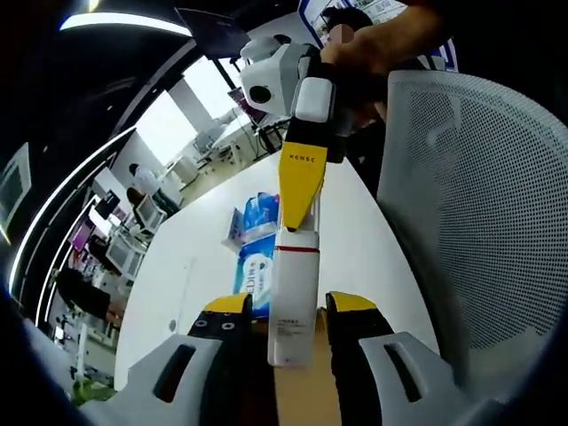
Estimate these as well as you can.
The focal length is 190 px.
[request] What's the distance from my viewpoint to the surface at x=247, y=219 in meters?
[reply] 0.450 m
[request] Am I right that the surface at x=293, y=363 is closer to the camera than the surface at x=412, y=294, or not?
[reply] yes
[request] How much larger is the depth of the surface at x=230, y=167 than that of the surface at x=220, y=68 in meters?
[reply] 2.862 m
